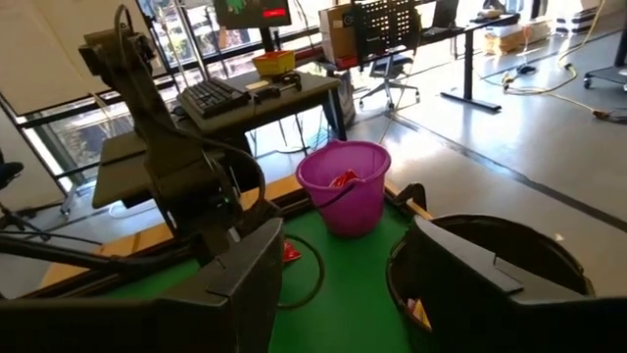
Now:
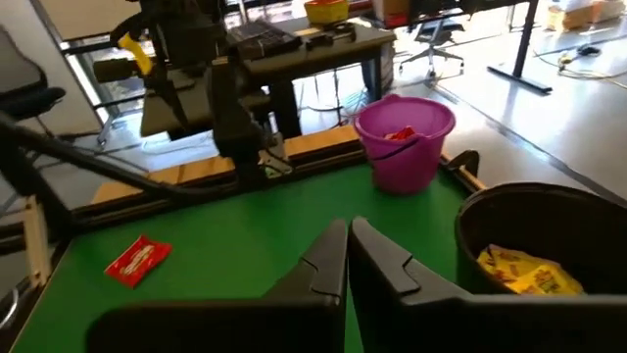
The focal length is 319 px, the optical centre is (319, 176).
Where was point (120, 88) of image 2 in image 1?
[87, 153]
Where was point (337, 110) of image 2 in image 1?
[304, 151]
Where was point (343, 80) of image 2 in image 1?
[306, 121]
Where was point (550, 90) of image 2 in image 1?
[499, 108]
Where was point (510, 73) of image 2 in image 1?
[462, 96]
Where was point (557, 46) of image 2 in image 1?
[499, 68]
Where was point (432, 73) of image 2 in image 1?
[390, 104]
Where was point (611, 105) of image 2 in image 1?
[554, 116]
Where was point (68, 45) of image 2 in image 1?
[24, 119]
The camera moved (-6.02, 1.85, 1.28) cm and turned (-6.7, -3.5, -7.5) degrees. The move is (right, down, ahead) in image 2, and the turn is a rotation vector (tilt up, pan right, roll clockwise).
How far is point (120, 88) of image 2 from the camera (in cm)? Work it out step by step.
Same point in image 1: (87, 153)
Lens distortion: small
Without the rotation = (87, 153) rotated by (6.7, 3.5, 7.5) degrees = (118, 88)
Shift in x = 118 − 120 = -2 px, too small to triangulate
Depth ≈ 308.3 cm
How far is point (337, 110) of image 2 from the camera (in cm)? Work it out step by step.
Same point in image 1: (304, 151)
Lens distortion: small
Without the rotation = (304, 151) rotated by (6.7, 3.5, 7.5) degrees = (329, 113)
Shift in x = 329 − 337 = -8 px, too small to triangulate
Depth ≈ 269.0 cm
